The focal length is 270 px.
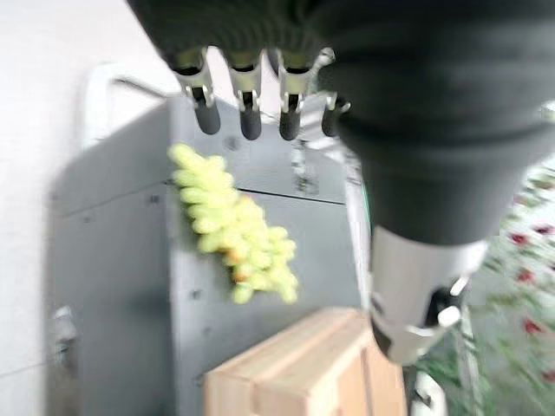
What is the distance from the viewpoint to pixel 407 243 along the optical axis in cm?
7.3

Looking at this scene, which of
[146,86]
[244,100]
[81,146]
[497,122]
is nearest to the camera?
[497,122]

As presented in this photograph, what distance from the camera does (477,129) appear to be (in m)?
0.049

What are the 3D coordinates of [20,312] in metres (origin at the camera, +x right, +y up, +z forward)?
(-0.487, -0.166, 0.499)

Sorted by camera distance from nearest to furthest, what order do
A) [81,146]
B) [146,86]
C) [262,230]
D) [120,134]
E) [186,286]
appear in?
[186,286] < [262,230] < [120,134] < [81,146] < [146,86]

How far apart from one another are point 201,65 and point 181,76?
0.010 metres

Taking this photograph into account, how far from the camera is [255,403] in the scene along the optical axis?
10.86 inches

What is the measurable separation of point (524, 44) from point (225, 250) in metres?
0.328

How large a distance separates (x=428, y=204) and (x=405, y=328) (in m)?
0.052

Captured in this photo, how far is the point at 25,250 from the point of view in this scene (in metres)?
0.520

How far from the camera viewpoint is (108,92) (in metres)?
0.700

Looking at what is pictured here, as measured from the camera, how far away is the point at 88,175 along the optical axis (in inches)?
17.97

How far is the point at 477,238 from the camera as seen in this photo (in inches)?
2.61

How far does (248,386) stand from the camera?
11.16 inches

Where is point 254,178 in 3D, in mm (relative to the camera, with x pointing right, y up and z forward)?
(-46, 76, 446)

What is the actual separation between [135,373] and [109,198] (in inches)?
9.71

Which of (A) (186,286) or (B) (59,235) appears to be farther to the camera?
(B) (59,235)

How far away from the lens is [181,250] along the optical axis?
31.6cm

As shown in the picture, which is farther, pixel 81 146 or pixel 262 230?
pixel 81 146

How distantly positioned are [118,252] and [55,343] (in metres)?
0.281

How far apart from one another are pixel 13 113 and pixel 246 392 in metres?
0.691

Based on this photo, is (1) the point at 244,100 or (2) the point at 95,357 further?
(2) the point at 95,357

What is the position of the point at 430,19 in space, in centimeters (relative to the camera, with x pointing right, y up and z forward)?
(2.3, 3.2, 4.2)
